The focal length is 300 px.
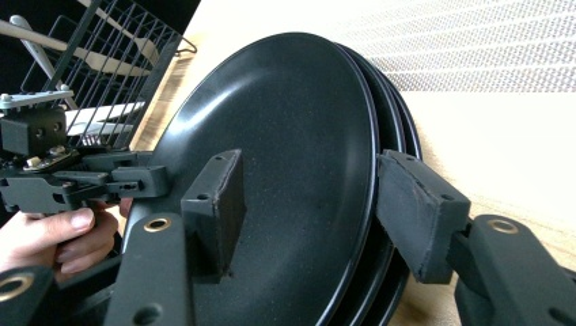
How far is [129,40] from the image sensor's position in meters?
0.398

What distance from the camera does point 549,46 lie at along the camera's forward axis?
0.413 feet

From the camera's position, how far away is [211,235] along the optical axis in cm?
7.1

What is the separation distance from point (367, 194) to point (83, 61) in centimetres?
40.2

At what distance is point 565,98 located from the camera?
0.115 m

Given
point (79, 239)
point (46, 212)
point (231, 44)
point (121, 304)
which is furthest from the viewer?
point (231, 44)

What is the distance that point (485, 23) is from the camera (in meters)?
0.149

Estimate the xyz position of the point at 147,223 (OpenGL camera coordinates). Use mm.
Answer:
(-33, -14, -70)

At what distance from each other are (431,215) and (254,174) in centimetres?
14.0

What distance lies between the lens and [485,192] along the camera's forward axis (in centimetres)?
12.2

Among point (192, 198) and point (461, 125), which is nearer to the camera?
point (192, 198)

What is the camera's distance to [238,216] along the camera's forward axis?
0.287 feet

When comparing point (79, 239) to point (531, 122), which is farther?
point (79, 239)

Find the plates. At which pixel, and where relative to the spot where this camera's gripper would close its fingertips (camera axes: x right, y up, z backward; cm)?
[285,122], offset (-1.0, 3.2, -7.8)

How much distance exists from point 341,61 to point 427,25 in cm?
6.9

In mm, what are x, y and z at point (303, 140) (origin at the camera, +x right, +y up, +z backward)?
(10, 13, -175)

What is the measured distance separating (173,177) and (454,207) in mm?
227

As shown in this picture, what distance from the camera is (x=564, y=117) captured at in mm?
114
